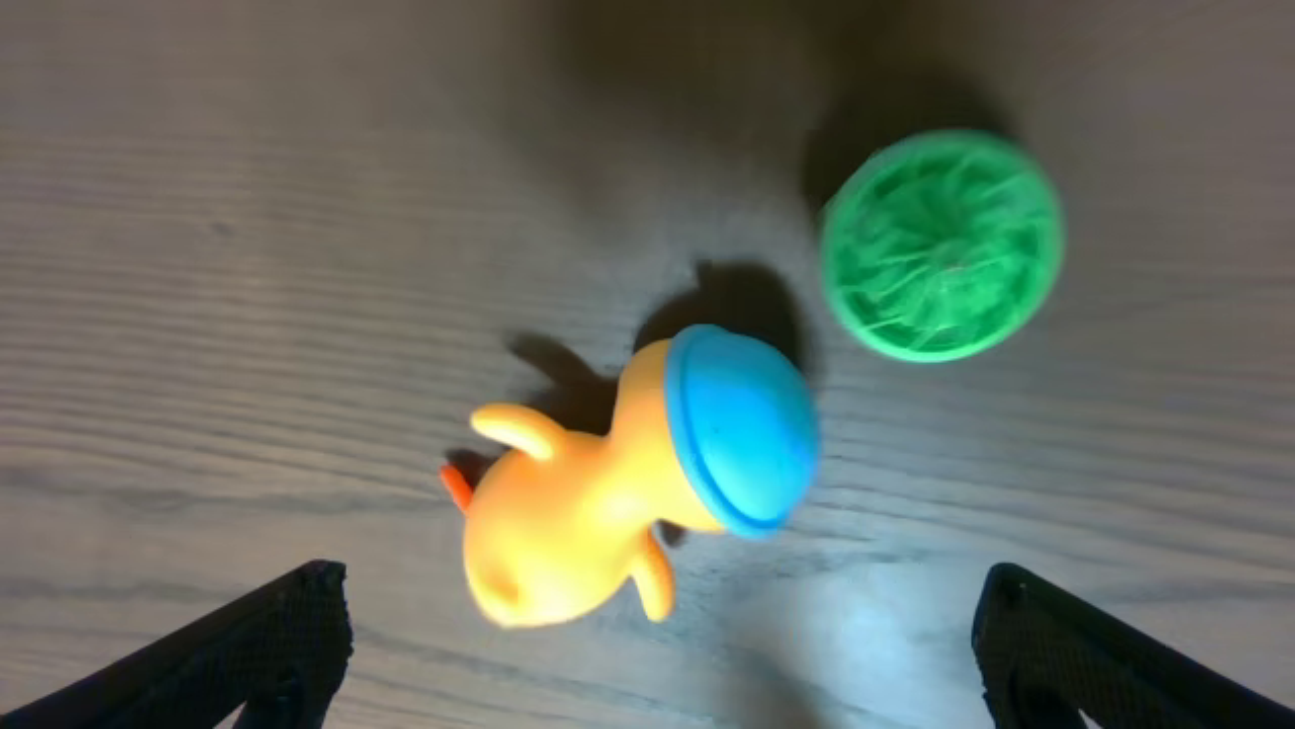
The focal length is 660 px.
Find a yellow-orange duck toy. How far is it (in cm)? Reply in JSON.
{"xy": [703, 462], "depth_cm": 14.5}
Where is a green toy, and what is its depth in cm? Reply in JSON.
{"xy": [941, 229], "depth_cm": 14.4}
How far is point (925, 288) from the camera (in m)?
0.148
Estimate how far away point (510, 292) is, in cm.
19.4
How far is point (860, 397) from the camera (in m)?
0.186
